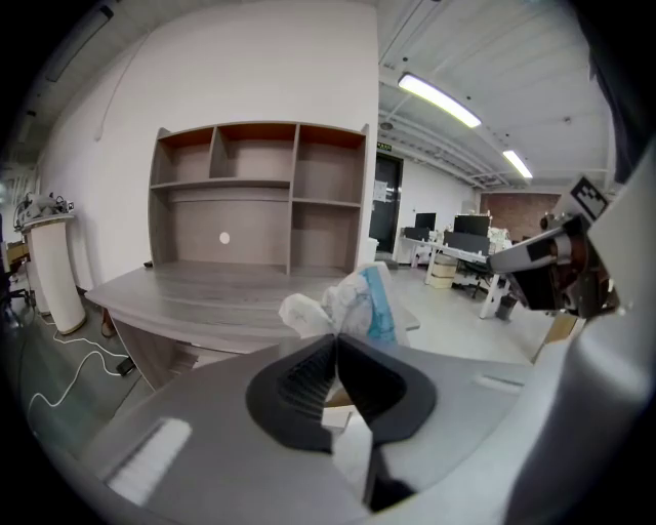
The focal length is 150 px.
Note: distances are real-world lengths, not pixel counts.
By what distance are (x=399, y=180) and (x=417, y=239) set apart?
153.7cm

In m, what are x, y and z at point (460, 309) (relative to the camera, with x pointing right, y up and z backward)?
(1.825, -0.685, -1.738)

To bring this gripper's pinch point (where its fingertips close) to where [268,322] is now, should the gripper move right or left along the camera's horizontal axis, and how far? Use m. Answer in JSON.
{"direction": "left", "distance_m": 0.130}

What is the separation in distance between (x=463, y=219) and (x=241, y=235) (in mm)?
2758

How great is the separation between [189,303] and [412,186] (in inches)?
171.30

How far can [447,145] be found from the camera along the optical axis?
216.0 centimetres

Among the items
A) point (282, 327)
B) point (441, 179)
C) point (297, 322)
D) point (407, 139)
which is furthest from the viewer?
point (441, 179)

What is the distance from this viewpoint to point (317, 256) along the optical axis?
0.678m

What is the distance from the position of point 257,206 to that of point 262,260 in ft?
0.758

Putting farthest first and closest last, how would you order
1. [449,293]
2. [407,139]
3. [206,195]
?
[407,139] → [449,293] → [206,195]

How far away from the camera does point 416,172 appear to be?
3284 millimetres

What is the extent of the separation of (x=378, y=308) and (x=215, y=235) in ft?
2.357

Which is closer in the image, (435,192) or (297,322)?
(297,322)

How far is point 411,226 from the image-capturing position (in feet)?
11.851

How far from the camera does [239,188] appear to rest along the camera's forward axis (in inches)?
21.19

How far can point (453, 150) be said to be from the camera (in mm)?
2210

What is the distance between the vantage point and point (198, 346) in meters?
0.190

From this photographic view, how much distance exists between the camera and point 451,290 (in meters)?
2.395

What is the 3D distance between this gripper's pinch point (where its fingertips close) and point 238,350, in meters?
0.197

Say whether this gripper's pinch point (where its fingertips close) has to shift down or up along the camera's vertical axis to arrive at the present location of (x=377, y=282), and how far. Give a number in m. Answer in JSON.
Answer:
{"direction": "up", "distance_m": 0.034}

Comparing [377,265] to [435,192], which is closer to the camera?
[377,265]

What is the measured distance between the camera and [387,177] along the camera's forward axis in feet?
10.844

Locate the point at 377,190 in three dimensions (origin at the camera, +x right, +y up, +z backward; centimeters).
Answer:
(110.4, 164.2, -334.9)

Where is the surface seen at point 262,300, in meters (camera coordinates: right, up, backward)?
(-0.166, -0.100, -0.356)

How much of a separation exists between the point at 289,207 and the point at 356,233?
0.259 metres

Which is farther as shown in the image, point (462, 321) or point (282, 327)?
point (462, 321)

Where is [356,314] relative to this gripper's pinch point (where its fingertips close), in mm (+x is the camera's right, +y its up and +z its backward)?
(13, 10, -9)
